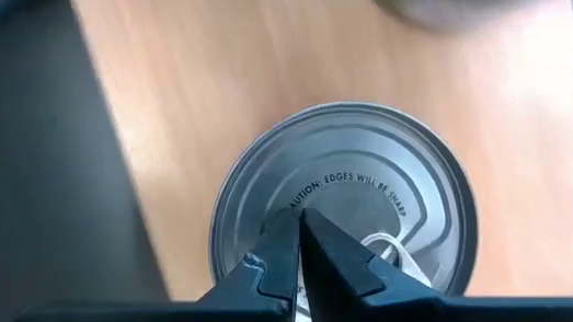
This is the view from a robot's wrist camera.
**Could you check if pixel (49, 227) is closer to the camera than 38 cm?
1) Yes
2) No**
1

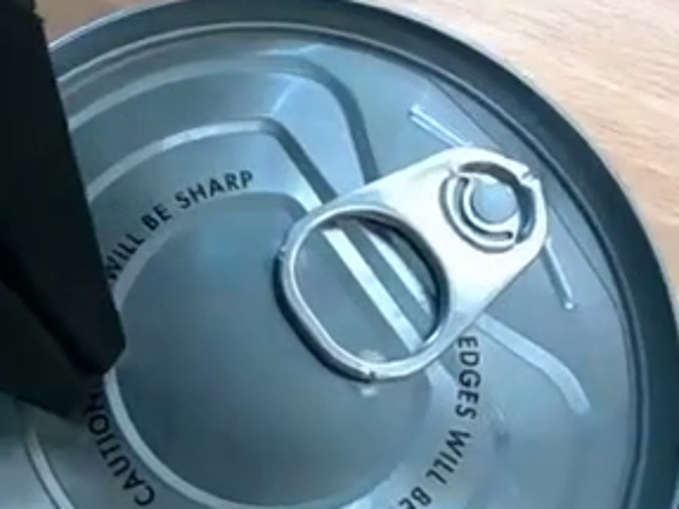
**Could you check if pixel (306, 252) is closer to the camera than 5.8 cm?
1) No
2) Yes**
1

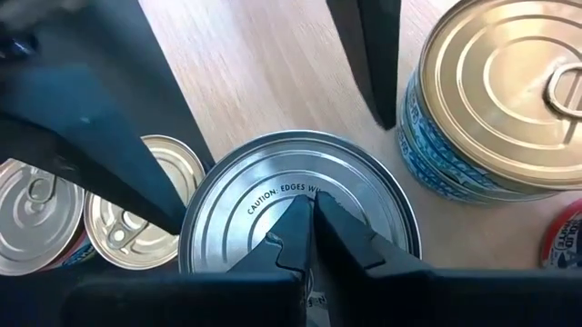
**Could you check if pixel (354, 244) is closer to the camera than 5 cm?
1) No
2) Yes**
1

